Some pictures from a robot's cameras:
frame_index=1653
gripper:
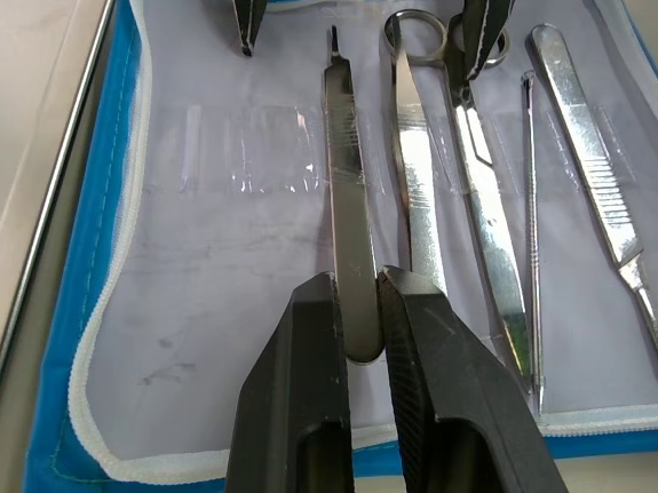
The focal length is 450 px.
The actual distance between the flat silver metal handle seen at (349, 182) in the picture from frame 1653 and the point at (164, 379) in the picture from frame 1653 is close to seven centimetres.
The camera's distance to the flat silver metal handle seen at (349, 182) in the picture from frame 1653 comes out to twelve centimetres.
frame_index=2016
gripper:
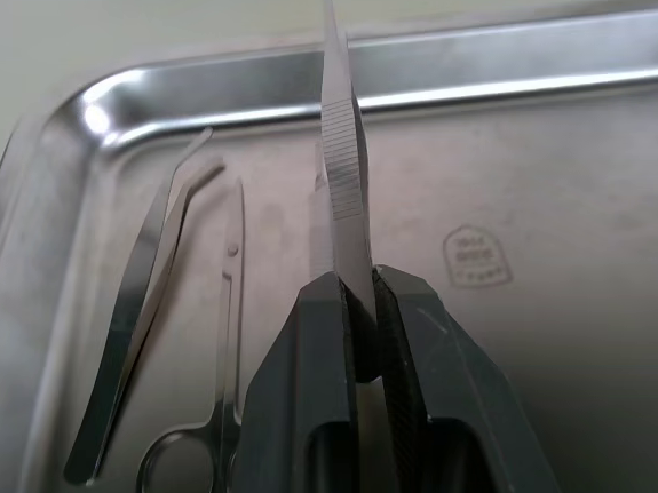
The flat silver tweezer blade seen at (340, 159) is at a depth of ten centimetres.
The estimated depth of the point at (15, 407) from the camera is eleven centimetres.
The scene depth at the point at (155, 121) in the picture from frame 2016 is eighteen centimetres.
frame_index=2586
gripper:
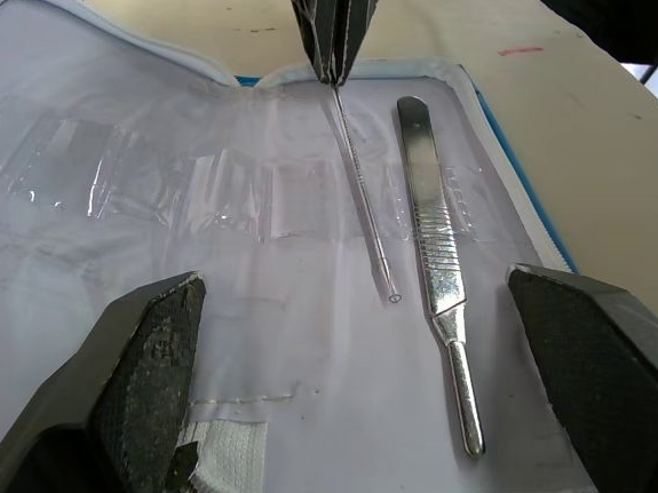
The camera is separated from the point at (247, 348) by nine centimetres.
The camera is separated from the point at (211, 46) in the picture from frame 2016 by sixteen centimetres.
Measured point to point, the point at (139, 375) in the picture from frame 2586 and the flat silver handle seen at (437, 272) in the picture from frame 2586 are seven centimetres apart.
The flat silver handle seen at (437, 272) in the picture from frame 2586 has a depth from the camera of eleven centimetres.
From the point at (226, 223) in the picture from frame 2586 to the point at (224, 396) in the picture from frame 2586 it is five centimetres.
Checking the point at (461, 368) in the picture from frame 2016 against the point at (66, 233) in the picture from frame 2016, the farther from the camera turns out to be the point at (66, 233) in the picture from frame 2016.
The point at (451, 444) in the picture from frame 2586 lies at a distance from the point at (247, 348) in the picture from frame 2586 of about four centimetres.
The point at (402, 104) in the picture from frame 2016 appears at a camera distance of eighteen centimetres.
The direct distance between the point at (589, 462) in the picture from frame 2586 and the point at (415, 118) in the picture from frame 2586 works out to eleven centimetres.
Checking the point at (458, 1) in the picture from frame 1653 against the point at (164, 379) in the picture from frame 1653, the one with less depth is the point at (164, 379) in the picture from frame 1653.
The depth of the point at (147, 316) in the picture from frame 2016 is thirteen centimetres.
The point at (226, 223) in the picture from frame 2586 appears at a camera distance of twelve centimetres.
